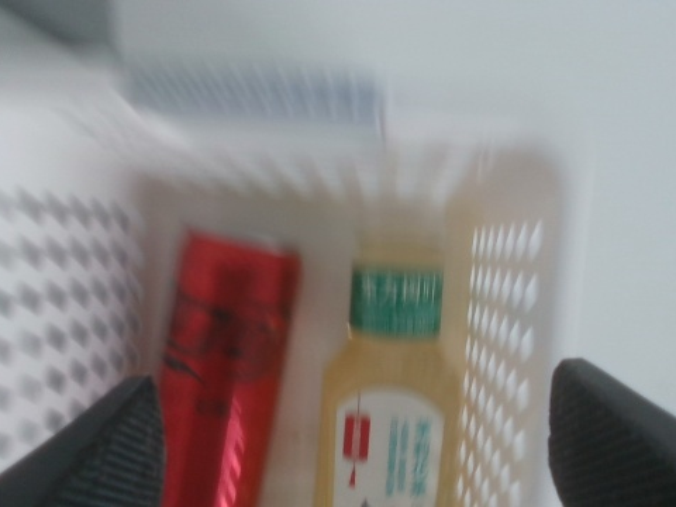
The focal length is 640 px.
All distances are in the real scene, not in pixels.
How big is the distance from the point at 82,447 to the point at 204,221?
218mm

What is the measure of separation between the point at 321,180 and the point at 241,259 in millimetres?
48

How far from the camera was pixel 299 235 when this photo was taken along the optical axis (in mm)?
297

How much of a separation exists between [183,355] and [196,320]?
0.015 m

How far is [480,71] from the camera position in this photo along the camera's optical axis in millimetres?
319

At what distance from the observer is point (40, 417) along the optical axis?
0.751 feet

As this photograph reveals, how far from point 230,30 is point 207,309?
5.69 inches

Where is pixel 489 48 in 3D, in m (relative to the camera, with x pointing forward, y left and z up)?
(0.319, -0.076, 0.102)

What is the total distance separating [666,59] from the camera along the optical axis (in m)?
0.308

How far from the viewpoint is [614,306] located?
1.015ft

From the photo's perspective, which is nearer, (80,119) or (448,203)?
(80,119)

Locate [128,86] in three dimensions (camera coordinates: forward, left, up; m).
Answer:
(0.183, 0.059, 0.048)

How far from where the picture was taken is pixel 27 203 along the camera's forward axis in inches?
8.59

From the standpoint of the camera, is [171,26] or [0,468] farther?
[171,26]

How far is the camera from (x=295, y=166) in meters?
0.251

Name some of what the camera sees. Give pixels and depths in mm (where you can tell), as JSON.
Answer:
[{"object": "dustbin", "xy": [509, 282]}, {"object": "pale-yellow tea bottle", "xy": [392, 402], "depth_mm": 247}, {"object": "red can", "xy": [221, 368], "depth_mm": 263}]

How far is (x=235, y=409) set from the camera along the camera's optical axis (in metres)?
0.266

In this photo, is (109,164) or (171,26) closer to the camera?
(109,164)
